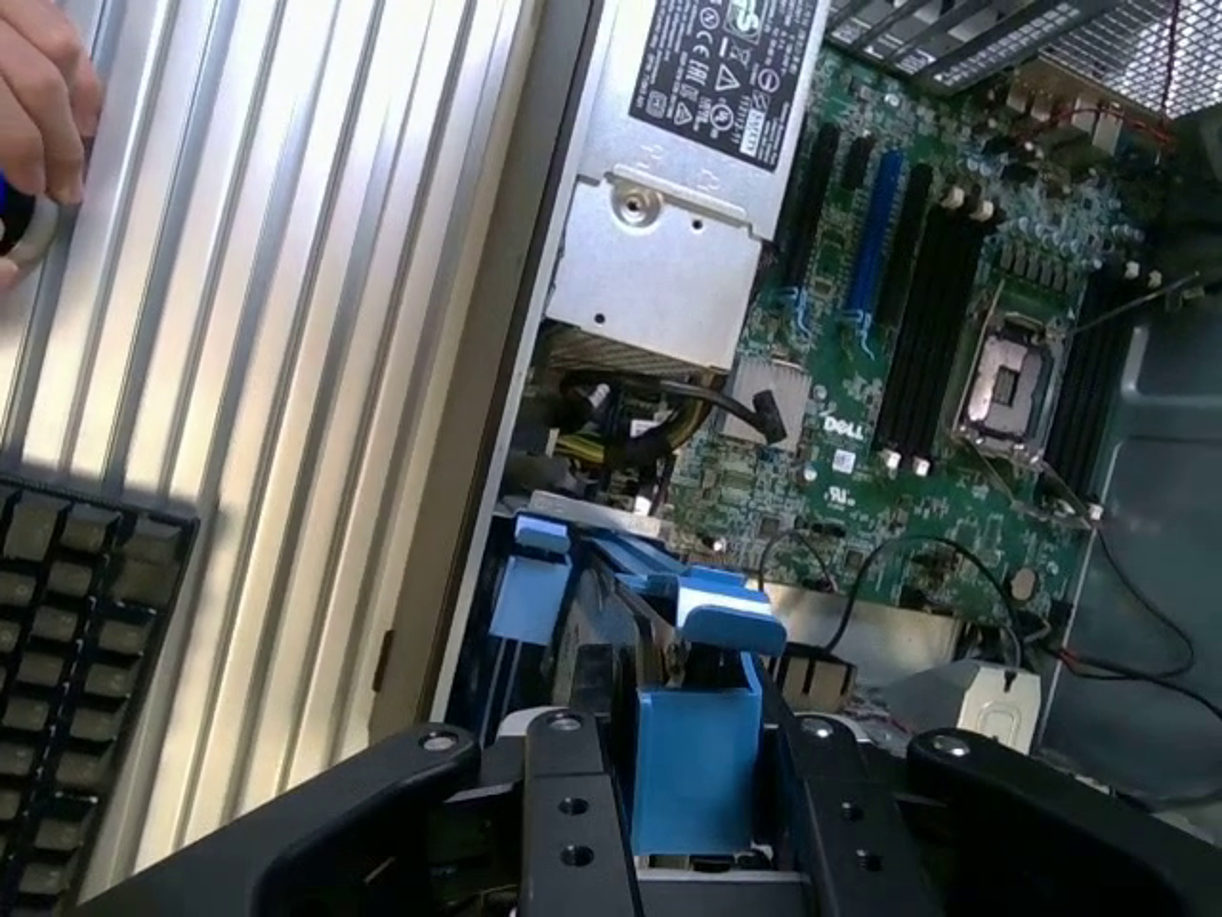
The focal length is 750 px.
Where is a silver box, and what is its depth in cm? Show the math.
Pixel: (673, 214)
Endpoints: (586, 142), (783, 188)
Span in the image = √((783 - 586)² + (188 - 142)²) = 202 px
True span ≈ 6.5 cm
Distance = focal length · true span / span in the image = 750 · 6.5 / 202 = 24.1 cm
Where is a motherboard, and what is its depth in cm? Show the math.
Pixel: (909, 339)
Endpoints: (860, 570), (998, 101)
Span in the image = √((998 - 860)² + (570 - 101)²) = 489 px
True span ≈ 28.1 cm
Distance = focal length · true span / span in the image = 750 · 28.1 / 489 = 43.1 cm
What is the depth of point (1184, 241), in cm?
46.0
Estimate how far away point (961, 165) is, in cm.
43.0
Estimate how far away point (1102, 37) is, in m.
0.367
